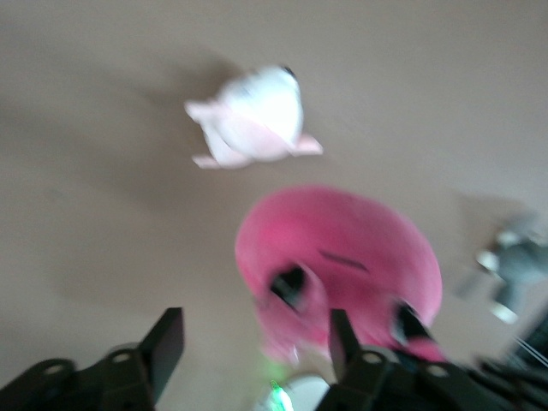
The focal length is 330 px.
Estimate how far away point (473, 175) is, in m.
0.720
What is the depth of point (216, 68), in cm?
48.5
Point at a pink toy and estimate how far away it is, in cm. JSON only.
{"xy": [320, 248], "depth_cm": 25.7}
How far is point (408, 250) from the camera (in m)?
0.249
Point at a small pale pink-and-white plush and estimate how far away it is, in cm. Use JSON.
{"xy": [252, 123], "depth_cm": 37.1}
